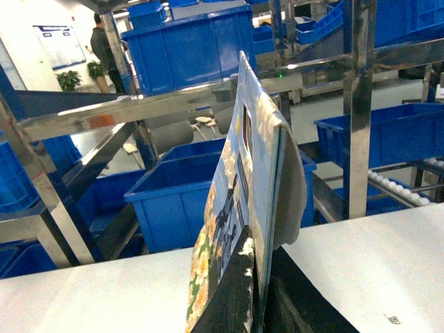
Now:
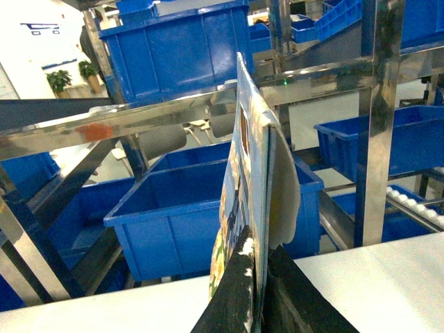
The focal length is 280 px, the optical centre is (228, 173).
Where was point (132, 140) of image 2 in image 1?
[144, 136]
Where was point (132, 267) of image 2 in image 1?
[148, 239]
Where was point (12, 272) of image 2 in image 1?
[47, 238]
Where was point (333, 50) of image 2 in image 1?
[324, 50]
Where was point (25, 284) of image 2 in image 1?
[58, 248]
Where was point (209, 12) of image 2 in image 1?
[217, 16]
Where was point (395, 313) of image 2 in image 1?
[371, 268]
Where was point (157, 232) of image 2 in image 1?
[171, 207]
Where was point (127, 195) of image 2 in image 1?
[143, 178]
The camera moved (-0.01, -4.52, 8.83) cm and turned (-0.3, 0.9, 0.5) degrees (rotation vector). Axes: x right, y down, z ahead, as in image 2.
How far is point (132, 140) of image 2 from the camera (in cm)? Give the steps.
In image 1: (144, 136)
Lens distortion: small
With the camera's turn undone = (144, 136) rotated by (0.3, -0.9, -0.5) degrees = (139, 135)
Shift in x = 139 − 132 = 7 px, too small to triangulate
Depth ≈ 114.1 cm
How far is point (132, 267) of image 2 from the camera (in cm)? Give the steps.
In image 1: (148, 239)
Lens distortion: small
With the camera's turn undone = (148, 239) rotated by (0.3, -0.9, -0.5) degrees = (144, 238)
Shift in y = 238 − 267 = -29 px
Pixels from centre = 238 − 173 = 65 px
Depth = (focal length × move down − pixels from centre × move ahead) / shift = (280 × (-4.52) − 65 × 8.83) / (-29) = (-1265.6 − 573.95) / (-29) = -1839.55 / (-29) = 63.4 cm
